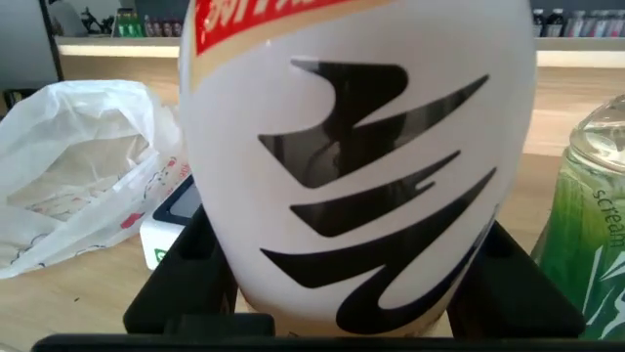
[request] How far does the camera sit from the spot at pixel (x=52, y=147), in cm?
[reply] roughly 51.1 centimetres
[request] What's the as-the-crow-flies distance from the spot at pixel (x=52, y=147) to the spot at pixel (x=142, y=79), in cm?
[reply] roughly 27.3 centimetres
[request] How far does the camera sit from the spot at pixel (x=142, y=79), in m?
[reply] roughly 0.719 metres
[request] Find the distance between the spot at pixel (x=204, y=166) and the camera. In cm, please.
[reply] roughly 6.4 centimetres
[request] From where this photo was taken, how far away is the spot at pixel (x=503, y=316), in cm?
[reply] roughly 6.4 centimetres
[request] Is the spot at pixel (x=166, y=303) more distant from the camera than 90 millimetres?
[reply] nope
